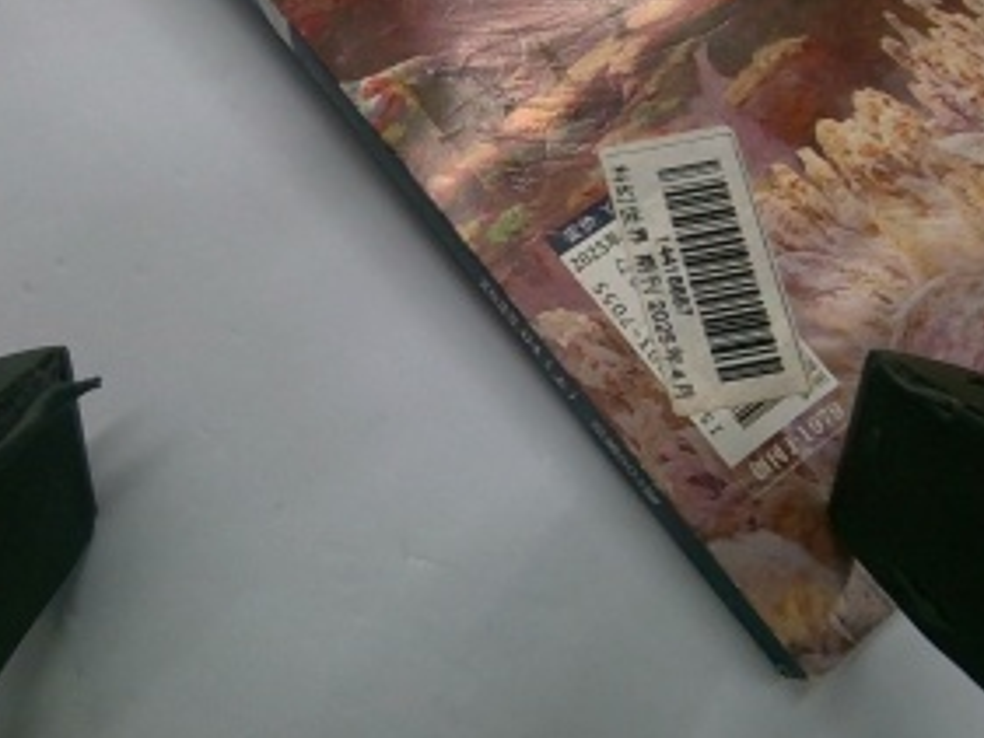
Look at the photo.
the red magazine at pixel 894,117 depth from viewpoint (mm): 110
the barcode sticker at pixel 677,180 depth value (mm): 104
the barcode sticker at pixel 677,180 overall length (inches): 1.5
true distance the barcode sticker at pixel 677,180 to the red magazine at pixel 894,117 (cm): 3.7
